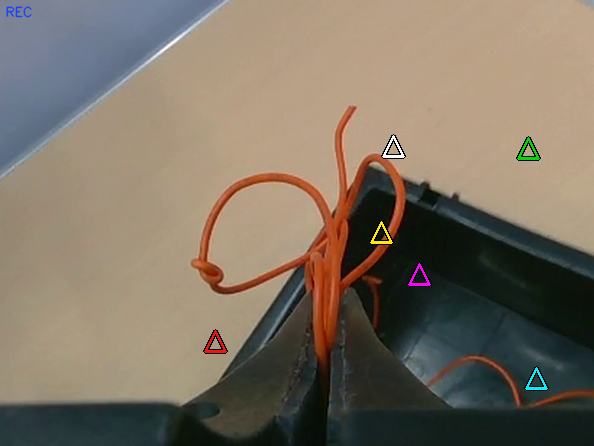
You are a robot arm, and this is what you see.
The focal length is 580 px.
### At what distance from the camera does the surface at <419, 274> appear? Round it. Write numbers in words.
Twenty-nine centimetres

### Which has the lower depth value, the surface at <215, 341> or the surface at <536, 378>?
The surface at <536, 378>

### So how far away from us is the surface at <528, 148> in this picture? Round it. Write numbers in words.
Thirty centimetres

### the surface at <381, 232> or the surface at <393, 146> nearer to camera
The surface at <381, 232>

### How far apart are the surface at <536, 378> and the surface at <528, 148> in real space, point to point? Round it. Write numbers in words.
Thirteen centimetres

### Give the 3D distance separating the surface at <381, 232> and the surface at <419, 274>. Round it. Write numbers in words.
Six centimetres

